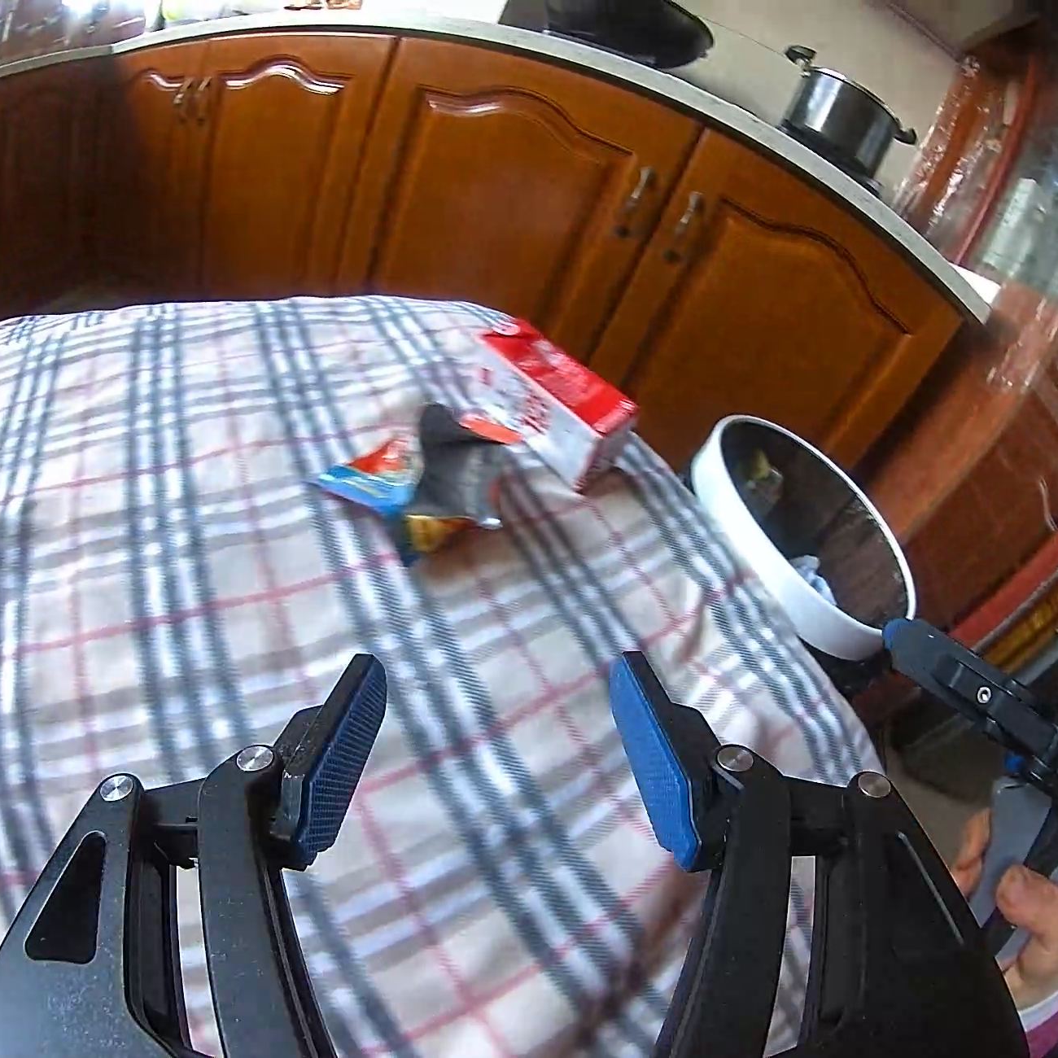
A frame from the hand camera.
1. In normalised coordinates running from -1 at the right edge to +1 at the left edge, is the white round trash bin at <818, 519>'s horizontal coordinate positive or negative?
negative
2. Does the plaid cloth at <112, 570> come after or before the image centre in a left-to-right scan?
before
